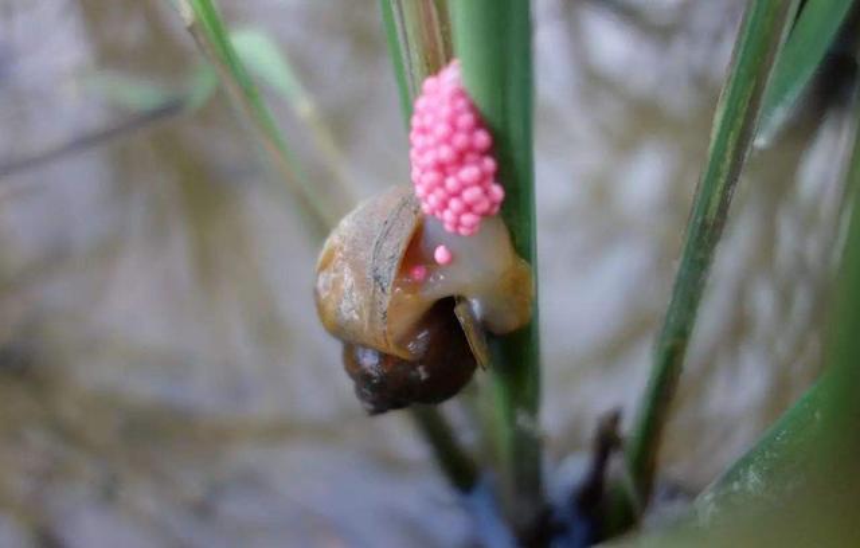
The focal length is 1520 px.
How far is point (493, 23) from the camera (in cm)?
24.1
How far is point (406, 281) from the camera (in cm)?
27.3
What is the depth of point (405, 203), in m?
0.270
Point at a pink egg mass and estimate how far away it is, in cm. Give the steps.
Position in the image: (452, 156)
Edges: (437, 74), (466, 235)
Apparent size = √((466 − 437)² + (235 − 74)²) = 164 px
True size ≈ 2.7 cm
Depth = focal length × true size / apparent size = 1520 × 2.7 / 164 = 25.0 cm
